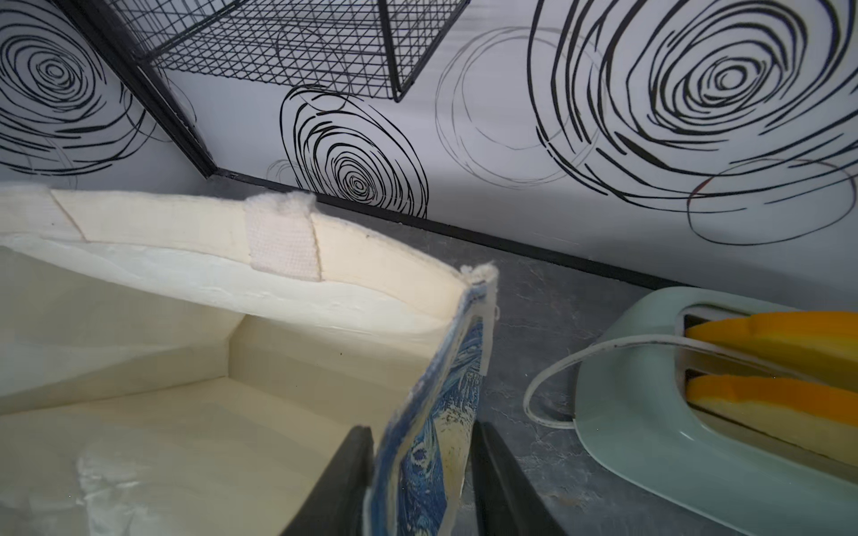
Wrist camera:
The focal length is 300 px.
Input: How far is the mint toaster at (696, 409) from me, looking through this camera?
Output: 200 mm.
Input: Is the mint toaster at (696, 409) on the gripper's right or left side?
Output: Right.
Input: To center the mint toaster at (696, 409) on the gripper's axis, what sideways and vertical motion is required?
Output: 184 mm right; 81 mm down.
